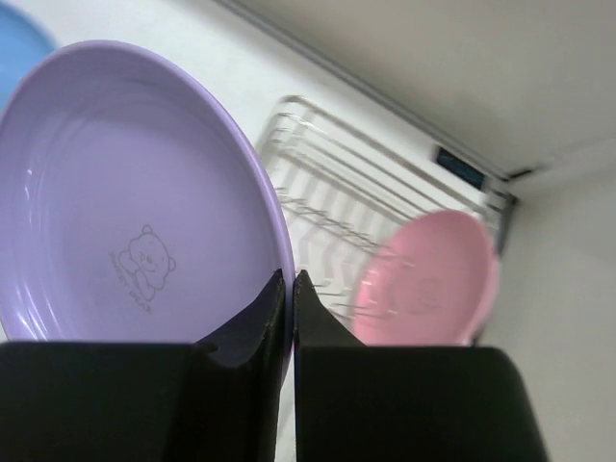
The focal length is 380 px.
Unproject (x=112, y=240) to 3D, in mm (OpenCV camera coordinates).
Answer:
(-104, 2, 198)

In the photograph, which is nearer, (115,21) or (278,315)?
(278,315)

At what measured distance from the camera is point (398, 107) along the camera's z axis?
59.1 centimetres

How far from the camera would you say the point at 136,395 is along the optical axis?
0.100 ft

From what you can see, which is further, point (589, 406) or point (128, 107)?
point (589, 406)

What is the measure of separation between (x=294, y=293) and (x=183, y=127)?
97 millimetres

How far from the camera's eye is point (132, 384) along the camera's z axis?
0.031 m

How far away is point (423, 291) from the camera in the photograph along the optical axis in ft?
1.418

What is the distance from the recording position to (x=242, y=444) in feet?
0.187

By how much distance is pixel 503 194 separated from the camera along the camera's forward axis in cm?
65.5

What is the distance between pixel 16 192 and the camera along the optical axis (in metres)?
0.205

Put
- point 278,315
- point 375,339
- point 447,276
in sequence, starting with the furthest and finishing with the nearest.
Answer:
1. point 375,339
2. point 447,276
3. point 278,315

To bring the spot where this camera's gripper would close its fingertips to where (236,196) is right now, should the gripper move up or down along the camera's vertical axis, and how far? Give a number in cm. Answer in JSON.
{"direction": "up", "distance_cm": 3.4}

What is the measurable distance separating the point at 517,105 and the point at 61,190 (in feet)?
1.809

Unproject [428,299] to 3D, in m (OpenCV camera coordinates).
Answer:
(0.135, 0.071, 0.421)

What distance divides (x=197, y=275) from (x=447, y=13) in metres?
0.440

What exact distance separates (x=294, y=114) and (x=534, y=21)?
302mm

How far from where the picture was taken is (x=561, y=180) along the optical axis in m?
0.589

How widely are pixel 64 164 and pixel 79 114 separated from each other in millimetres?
31

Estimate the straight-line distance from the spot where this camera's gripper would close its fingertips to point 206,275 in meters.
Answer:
0.050

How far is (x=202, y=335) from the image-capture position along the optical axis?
183 millimetres

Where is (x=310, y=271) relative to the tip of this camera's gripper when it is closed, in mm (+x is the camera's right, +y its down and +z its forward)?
(9, 30, 350)

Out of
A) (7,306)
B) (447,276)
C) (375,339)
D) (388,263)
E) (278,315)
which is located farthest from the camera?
(388,263)

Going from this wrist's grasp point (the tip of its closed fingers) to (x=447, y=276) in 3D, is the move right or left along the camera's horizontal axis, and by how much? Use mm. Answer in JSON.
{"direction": "right", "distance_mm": 159}

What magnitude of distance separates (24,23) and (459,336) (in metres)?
0.563

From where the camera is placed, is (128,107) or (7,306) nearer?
(128,107)

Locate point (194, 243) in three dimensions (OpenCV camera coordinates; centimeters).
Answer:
(-5.3, 0.3, 17.8)
